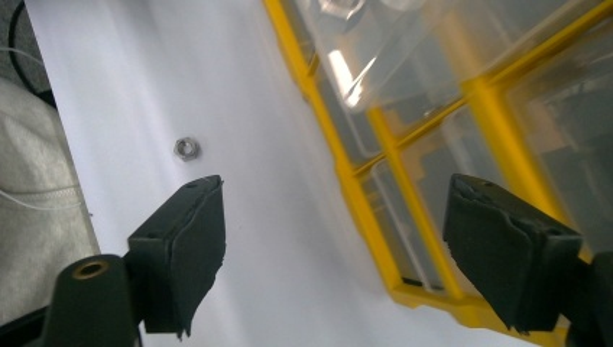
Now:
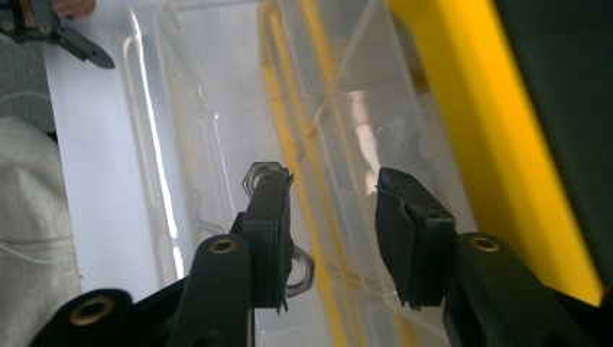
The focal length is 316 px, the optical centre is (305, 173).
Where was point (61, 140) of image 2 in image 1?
[51, 76]
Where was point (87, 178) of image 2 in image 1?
[85, 113]
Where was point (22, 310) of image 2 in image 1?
[26, 262]
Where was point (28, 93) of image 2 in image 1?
out of view
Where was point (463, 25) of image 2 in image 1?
out of view
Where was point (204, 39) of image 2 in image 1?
out of view
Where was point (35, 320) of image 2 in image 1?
[42, 272]
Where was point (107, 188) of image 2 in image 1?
[110, 122]
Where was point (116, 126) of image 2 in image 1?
[112, 59]
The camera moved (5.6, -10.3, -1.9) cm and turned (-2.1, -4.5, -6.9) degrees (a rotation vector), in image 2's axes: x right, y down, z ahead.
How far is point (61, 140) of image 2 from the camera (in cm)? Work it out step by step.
Same point in image 1: (51, 76)
Lens distortion: small
Without the rotation = (51, 76) rotated by (2.1, 4.5, 6.9) degrees = (100, 42)
Shift in y = 42 - 140 = -98 px
Pixels from centre = 42 - 173 = -131 px
Depth = (focal length × move down - pixels from centre × move ahead) / shift = (316 × (-10.3) - (-131) × (-1.9)) / (-98) = (-3254.8 - 248.9) / (-98) = -3503.7 / (-98) = 35.8 cm
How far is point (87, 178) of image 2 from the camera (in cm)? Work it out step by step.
Same point in image 1: (85, 113)
Lens distortion: small
Without the rotation = (85, 113) rotated by (2.1, 4.5, 6.9) degrees = (127, 81)
Shift in y = 81 - 178 = -97 px
Pixels from centre = 81 - 173 = -92 px
Depth = (focal length × move down - pixels from centre × move ahead) / shift = (316 × (-10.3) - (-92) × (-1.9)) / (-97) = (-3254.8 - 174.8) / (-97) = -3429.6 / (-97) = 35.4 cm
